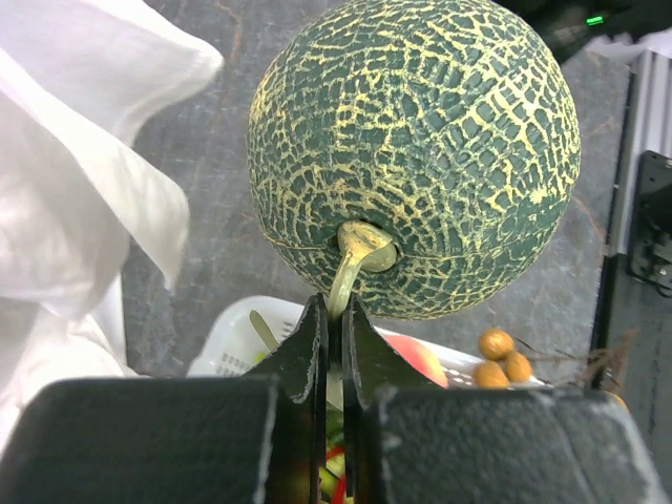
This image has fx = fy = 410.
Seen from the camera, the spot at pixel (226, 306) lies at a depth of 42.8cm.
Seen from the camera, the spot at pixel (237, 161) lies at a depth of 48.7cm.
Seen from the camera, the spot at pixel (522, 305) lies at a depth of 47.5cm.
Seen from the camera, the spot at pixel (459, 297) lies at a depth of 13.9cm.
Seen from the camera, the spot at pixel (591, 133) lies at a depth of 58.0cm.
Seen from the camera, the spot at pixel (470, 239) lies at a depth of 11.9cm.
